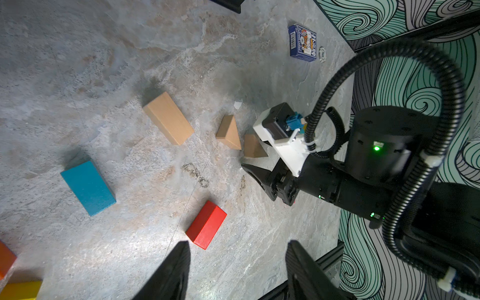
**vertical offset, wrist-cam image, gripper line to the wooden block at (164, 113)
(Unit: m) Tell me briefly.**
Move 0.036 m up.

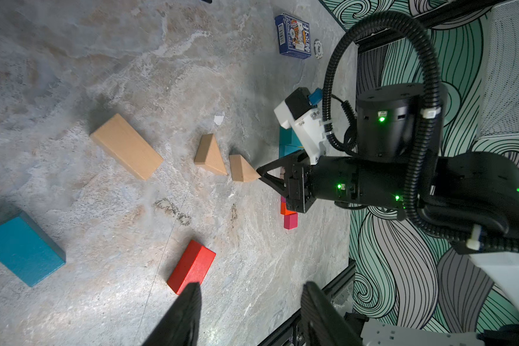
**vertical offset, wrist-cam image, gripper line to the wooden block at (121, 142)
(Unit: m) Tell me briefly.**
Move 0.032 m up.

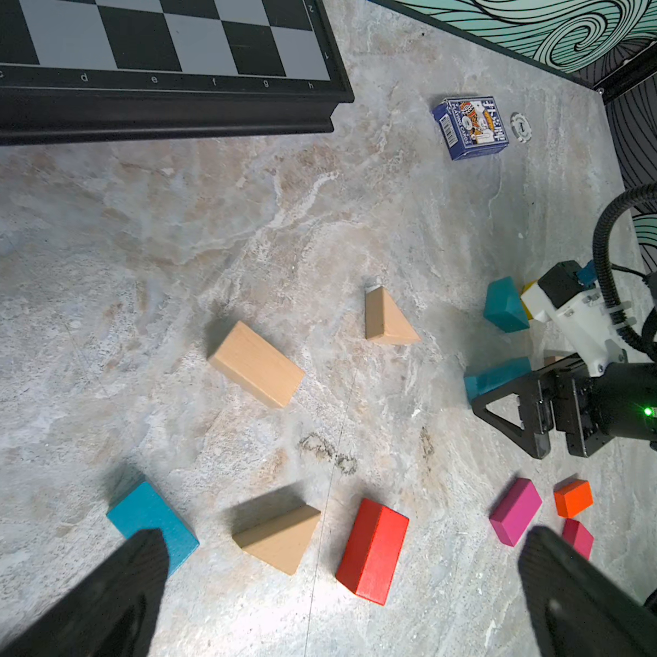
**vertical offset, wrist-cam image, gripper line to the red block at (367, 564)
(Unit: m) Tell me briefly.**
Move 0.169 m down.

